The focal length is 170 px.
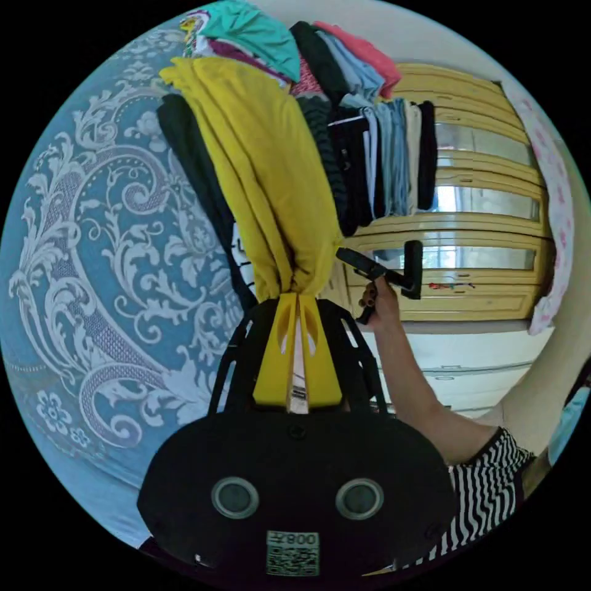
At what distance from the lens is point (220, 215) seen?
0.179 meters

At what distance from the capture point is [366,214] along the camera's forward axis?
533mm

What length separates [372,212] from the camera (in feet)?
1.729

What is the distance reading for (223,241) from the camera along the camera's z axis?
0.204 metres

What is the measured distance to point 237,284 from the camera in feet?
0.723
